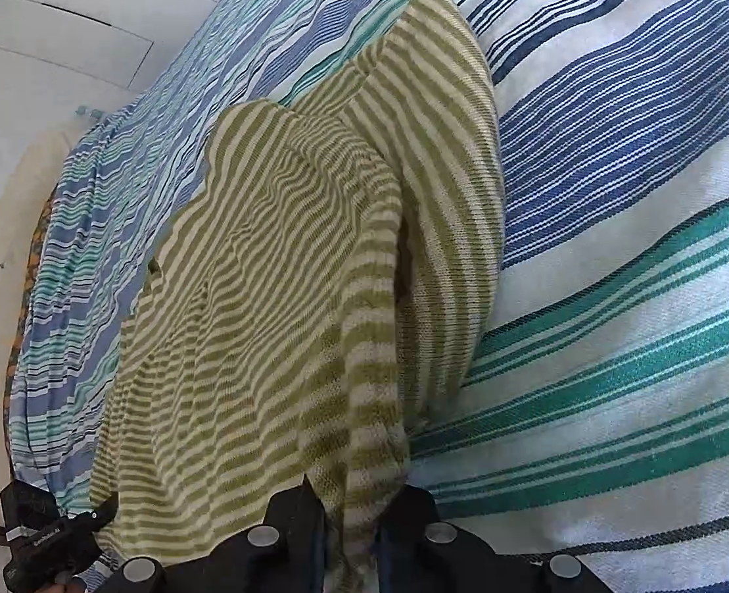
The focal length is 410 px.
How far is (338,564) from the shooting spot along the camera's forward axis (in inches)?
3.56

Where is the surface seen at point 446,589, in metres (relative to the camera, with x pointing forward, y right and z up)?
(0.061, 0.016, -0.055)

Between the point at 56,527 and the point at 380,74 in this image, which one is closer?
the point at 380,74

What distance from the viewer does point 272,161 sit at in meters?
0.20

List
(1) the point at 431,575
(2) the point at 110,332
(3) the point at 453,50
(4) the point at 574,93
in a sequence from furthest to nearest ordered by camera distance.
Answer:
1. (2) the point at 110,332
2. (3) the point at 453,50
3. (4) the point at 574,93
4. (1) the point at 431,575

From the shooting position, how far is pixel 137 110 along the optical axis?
1208mm

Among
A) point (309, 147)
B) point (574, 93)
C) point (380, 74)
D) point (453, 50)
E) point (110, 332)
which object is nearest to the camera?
point (574, 93)

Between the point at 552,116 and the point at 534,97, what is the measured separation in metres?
0.01

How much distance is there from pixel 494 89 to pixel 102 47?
2.57 m

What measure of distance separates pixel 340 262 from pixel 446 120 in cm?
5.9

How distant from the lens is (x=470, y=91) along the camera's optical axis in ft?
0.37

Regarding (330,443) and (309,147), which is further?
(309,147)

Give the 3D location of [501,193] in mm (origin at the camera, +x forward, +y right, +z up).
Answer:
(104, 37, 29)

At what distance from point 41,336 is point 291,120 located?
105.1 cm

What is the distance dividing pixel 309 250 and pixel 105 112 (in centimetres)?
240.9

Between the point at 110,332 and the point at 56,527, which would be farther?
the point at 110,332

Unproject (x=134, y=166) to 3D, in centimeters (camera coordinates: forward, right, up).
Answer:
(88.8, -58.2, 35.6)

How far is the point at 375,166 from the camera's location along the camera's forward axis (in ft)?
0.44

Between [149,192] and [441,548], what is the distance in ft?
2.15

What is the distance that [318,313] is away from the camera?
0.14m

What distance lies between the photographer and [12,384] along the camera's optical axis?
31.41 inches

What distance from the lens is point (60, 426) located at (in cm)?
71.6

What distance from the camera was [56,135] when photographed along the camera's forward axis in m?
1.32
